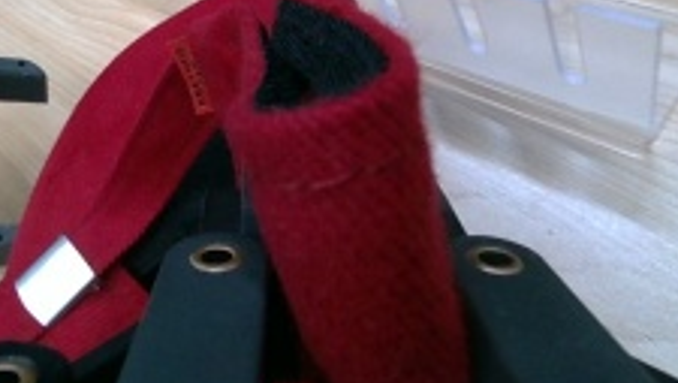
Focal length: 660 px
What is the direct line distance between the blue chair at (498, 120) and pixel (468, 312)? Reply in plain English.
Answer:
I can't tell, because I don't see any blue chair.
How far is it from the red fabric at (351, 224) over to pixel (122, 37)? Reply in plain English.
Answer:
Around 362 millimeters, point to point.
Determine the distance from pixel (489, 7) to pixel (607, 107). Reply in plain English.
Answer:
Estimated: 57 millimeters.
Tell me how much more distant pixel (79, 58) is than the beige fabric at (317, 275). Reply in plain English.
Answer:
I can't tell, because I don't see any beige fabric.
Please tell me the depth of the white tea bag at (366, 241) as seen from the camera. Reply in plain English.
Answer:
I don't see any white tea bag in this image.
